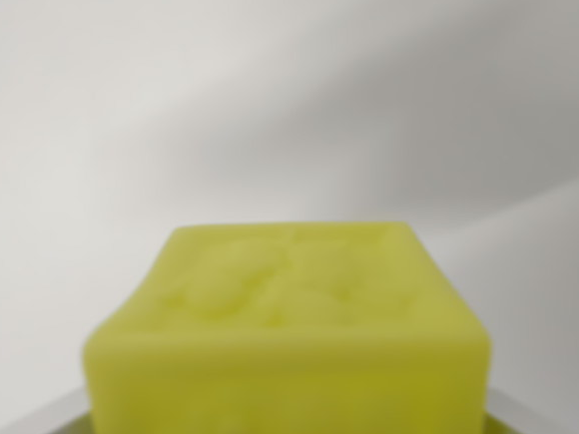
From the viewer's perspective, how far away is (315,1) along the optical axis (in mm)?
195

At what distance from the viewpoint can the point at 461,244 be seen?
223 mm

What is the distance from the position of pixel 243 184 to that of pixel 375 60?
0.242 ft

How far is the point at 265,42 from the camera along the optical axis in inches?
7.85

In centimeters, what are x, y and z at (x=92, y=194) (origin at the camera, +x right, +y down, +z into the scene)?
(-8.4, -1.0, 21.9)

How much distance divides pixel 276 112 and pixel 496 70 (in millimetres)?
89

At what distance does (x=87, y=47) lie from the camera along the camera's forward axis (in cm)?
20.1

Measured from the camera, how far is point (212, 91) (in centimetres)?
20.5

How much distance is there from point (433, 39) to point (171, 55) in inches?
4.06

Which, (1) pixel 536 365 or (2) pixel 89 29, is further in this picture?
(1) pixel 536 365

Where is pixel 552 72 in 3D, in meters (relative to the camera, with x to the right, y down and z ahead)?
(0.104, -0.057, 0.201)

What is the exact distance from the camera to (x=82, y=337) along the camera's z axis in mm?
239

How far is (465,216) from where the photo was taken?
21.9cm

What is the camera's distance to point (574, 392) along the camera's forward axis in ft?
0.800

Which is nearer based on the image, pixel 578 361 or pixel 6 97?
pixel 6 97

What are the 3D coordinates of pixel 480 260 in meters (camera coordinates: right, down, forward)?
(0.085, 0.020, 0.225)

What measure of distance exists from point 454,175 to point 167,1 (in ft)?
0.441

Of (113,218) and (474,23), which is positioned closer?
(474,23)

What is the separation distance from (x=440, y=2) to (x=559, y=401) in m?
0.194

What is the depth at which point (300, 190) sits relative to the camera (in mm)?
217

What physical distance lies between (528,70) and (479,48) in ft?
0.072
